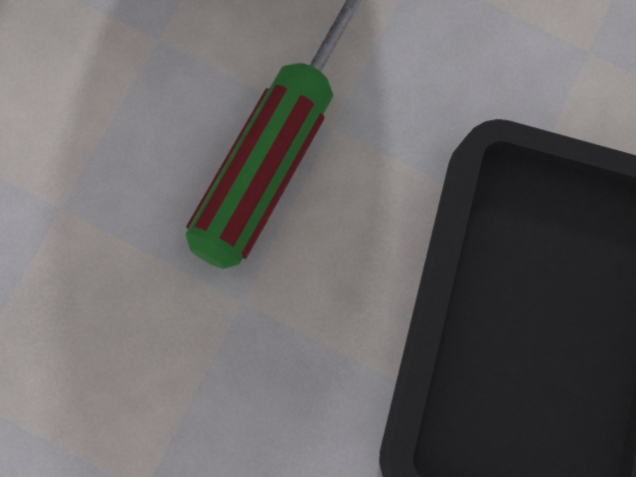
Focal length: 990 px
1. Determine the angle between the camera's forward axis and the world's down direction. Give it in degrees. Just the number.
13
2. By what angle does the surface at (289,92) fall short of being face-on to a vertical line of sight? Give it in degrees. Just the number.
10
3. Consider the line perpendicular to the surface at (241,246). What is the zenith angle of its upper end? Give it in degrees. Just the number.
52
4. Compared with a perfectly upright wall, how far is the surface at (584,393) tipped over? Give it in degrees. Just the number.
90
